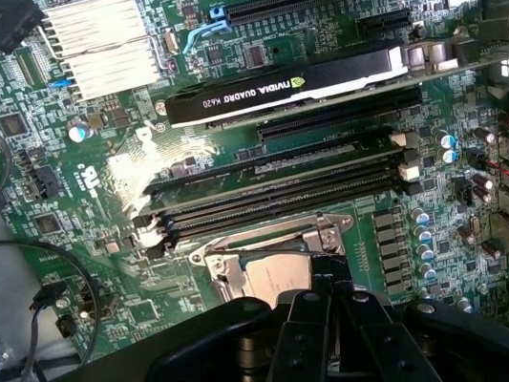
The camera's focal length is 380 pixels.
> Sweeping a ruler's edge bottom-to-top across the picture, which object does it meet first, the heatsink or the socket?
the socket
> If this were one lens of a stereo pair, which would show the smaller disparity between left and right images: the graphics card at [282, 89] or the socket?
the socket
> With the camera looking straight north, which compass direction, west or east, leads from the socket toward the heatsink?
west
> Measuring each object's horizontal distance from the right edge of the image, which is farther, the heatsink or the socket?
the heatsink
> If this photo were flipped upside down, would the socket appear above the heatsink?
yes
